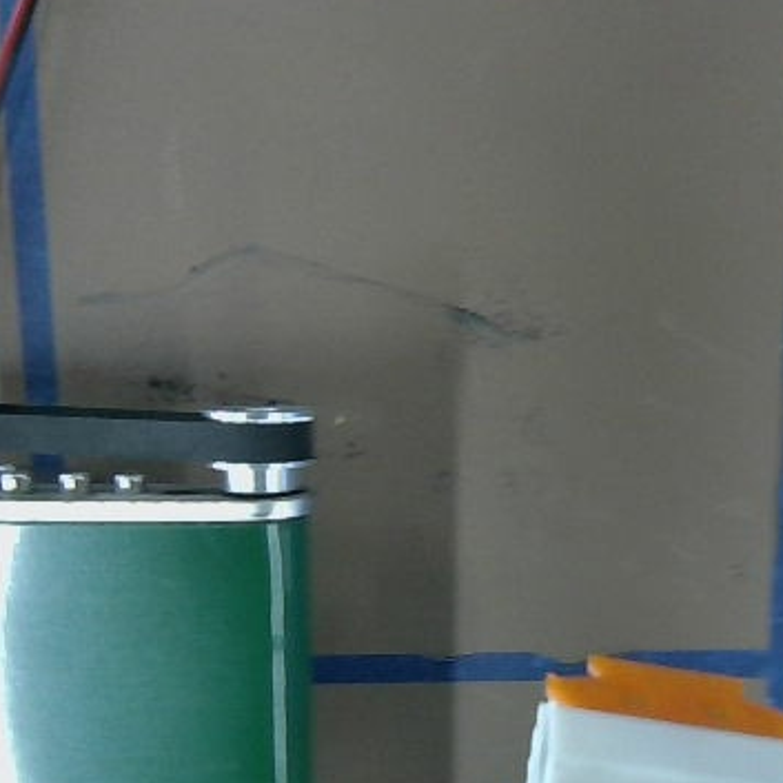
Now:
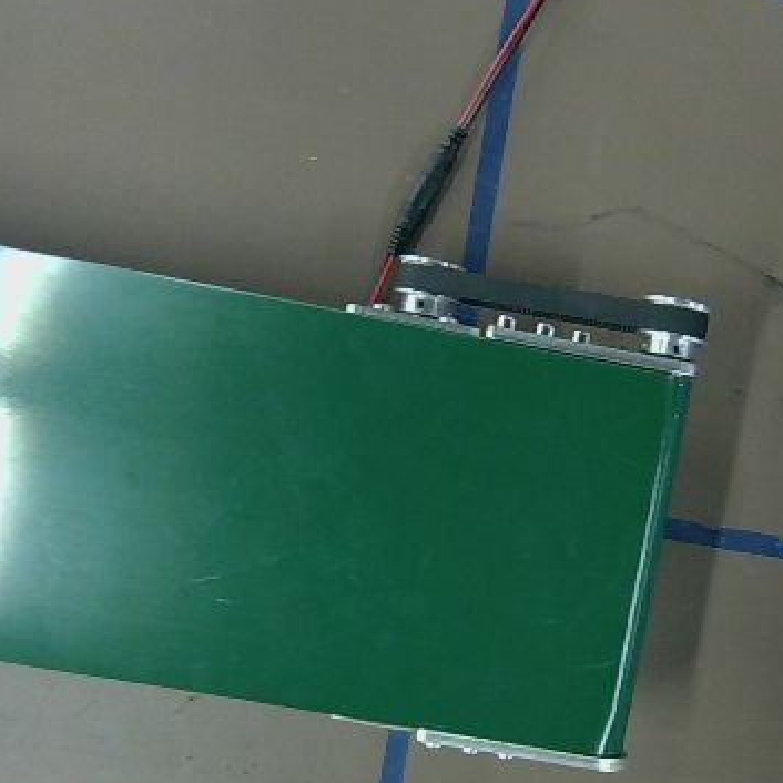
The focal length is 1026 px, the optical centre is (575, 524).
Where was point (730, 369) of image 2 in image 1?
[429, 444]
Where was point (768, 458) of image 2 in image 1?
[503, 553]
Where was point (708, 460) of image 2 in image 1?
[422, 569]
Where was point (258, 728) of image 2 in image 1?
out of view
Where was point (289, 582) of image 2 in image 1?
out of view
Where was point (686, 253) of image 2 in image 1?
[332, 299]
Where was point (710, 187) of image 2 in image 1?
[346, 200]
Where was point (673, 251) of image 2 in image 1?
[313, 299]
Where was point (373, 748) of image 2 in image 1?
out of view
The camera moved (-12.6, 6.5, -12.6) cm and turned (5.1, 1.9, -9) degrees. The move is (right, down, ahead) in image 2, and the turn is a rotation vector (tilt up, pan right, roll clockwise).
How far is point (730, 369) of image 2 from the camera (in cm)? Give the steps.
Same point in image 1: (429, 444)
Lens distortion: small
Corrected for the turn = (429, 444) rotated by (-5.1, -1.9, 9) degrees = (402, 510)
Shift in x = 402 - 730 = -328 px
Pixels from centre = 402 - 575 = -173 px
Depth = (focal length × move right - pixels from centre × move ahead) / shift = (1026 × (-12.6) - (-173) × (-12.6)) / (-328) = (-12927.6 - 2179.8) / (-328) = -15107.4 / (-328) = 46.1 cm
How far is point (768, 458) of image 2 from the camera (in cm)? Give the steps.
Same point in image 1: (503, 553)
Lens distortion: small
Corrected for the turn = (503, 553) rotated by (-5.1, -1.9, 9) degrees = (457, 630)
Shift in x = 457 - 768 = -311 px
Pixels from centre = 457 - 575 = -118 px
Depth = (focal length × move right - pixels from centre × move ahead) / shift = (1026 × (-12.6) - (-118) × (-12.6)) / (-311) = (-12927.6 - 1486.8) / (-311) = -14414.4 / (-311) = 46.3 cm
